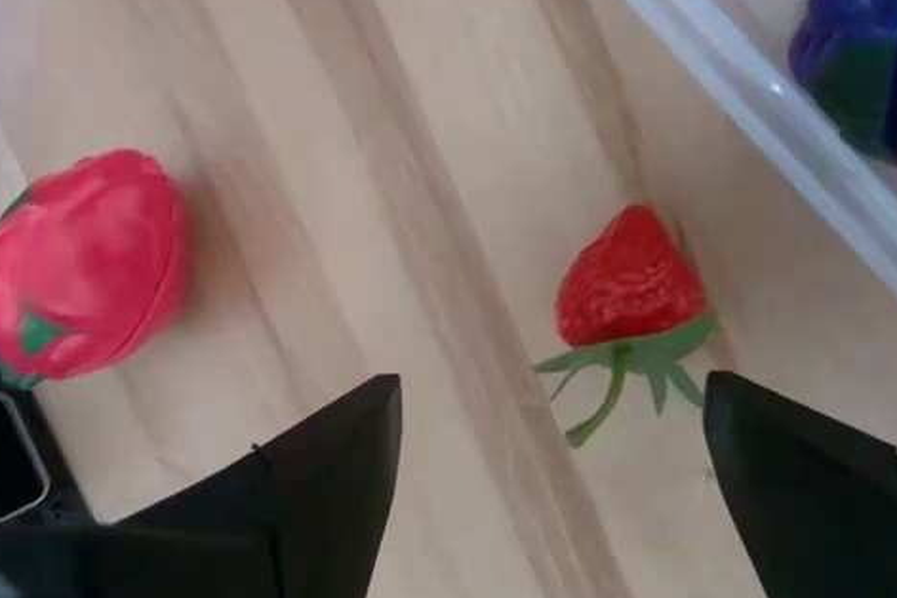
the move, not forward, that aims the claw at the red fruit at (80, 258)? Measure in inches. A rough figure will do. Answer in JSON. Use signs: + is right and up. -> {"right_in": -4, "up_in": 0}
Relative to the TCP, is the red toy strawberry at (635, 317) off to the right? Answer in JSON. -> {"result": true}
what's the forward distance to the red fruit at (80, 258) from the fingertips along the tool axis
Measure in inches. A rough figure will do. Answer in JSON. -> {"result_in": 2}
